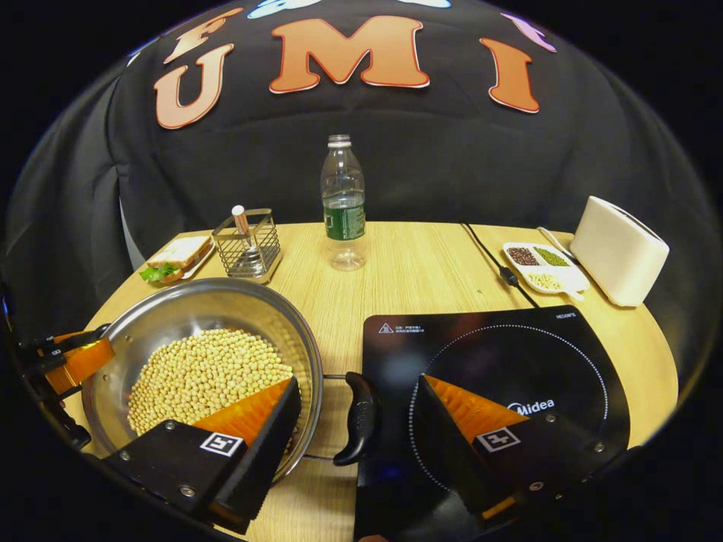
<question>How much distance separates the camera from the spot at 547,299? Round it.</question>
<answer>30 centimeters</answer>
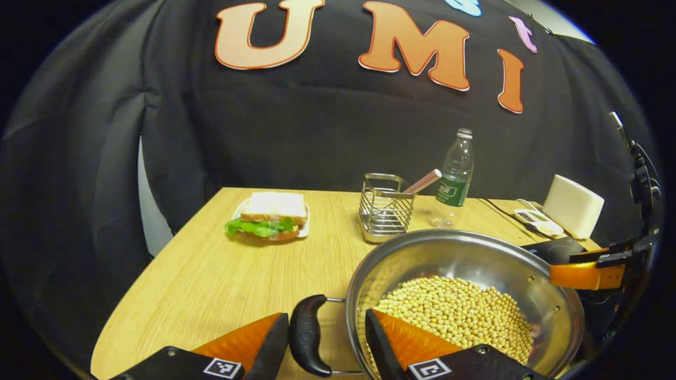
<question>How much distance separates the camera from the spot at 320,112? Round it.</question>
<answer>57 centimeters</answer>
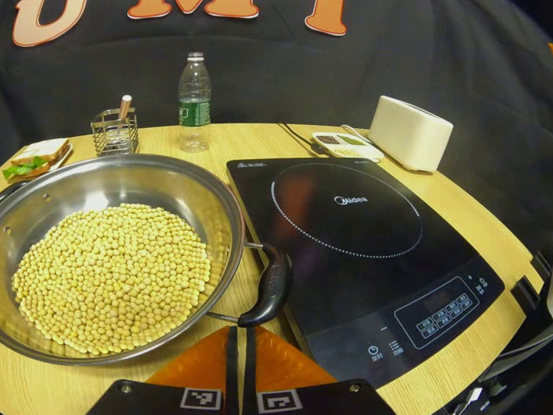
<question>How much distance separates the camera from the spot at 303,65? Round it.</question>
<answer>66 centimeters</answer>
